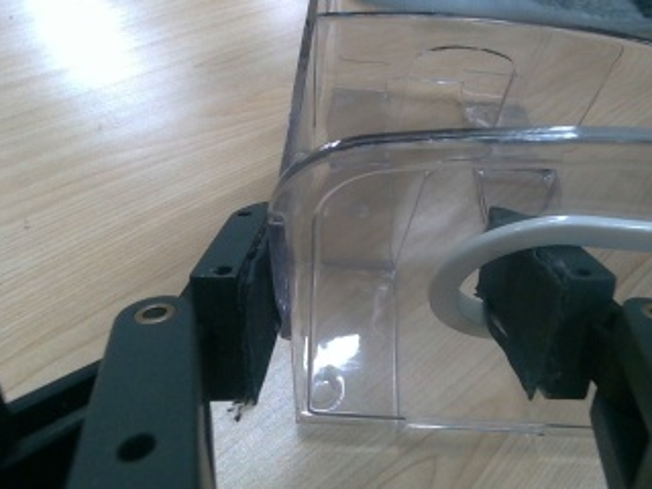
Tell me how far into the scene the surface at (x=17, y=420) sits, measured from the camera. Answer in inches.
The depth is 2.6 inches.
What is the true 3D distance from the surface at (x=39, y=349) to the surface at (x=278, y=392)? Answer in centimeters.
Around 10.2 centimeters, point to point.
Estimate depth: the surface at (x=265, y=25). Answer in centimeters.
About 36.5 centimeters.
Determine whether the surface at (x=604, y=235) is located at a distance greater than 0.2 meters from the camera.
no
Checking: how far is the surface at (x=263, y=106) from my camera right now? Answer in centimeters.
Around 29.9 centimeters.
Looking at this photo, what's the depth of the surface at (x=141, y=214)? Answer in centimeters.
I'd estimate 23.8 centimeters.
